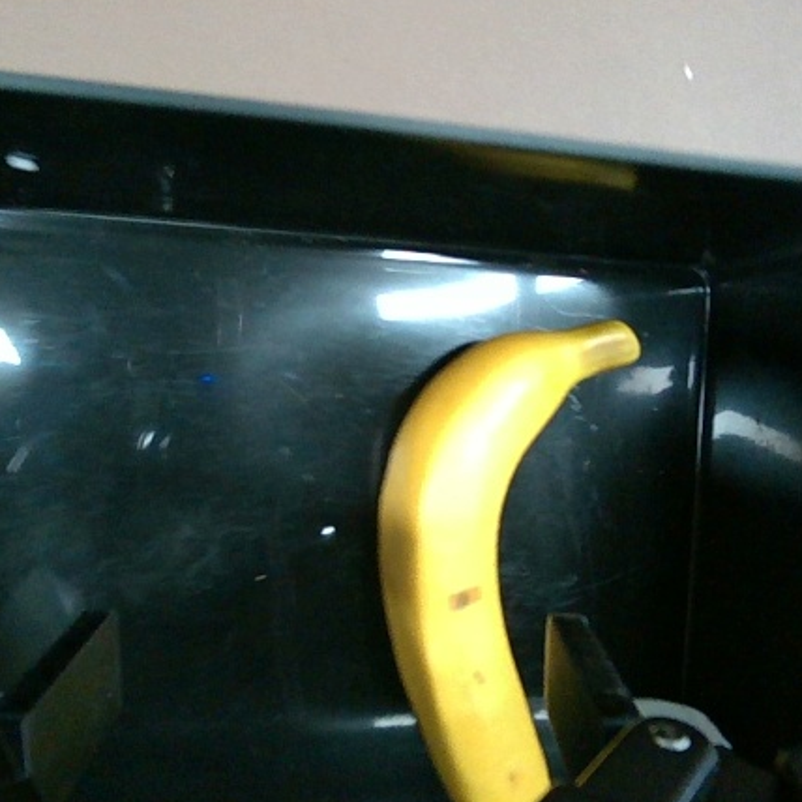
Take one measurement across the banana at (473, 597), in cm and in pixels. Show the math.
Physical size: about 14.9 cm
Edges: (438, 770), (527, 332)
Size in pixels = sqrt((527 - 438)^2 + (770 - 332)^2) = 447 px
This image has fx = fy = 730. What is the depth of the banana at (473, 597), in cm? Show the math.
Depth = focal length * physical size / size in pixels = 730 * 14.9 / 447 = 24.3 cm
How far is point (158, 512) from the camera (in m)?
0.249
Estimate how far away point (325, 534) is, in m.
0.261
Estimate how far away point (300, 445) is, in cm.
25.9
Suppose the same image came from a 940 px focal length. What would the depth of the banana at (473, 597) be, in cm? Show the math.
Depth = focal length * physical size / size in pixels = 940 * 14.9 / 447 = 31.3 cm
